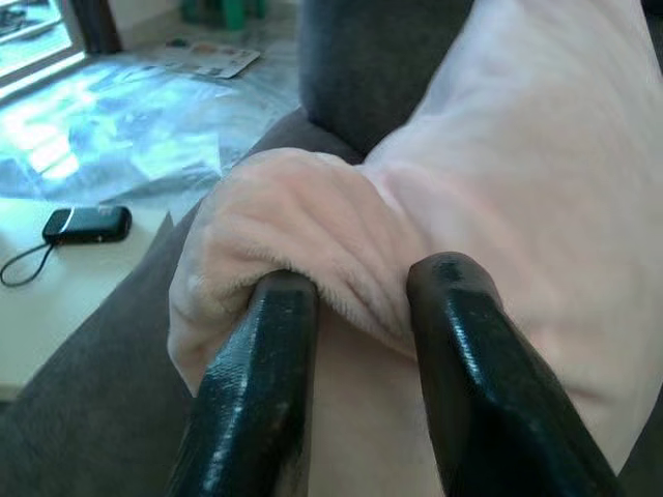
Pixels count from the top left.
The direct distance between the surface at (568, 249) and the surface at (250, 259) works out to 0.10 m.
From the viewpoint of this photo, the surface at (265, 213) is 0.09 m away.
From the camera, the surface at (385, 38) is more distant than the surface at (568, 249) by 0.32 m.
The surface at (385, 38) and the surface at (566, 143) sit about 0.34 m from each other.
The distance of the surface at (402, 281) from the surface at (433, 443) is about 0.04 m.
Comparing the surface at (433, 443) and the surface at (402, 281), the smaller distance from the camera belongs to the surface at (433, 443).
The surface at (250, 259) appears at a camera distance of 0.09 m.
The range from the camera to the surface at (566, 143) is 0.16 m.
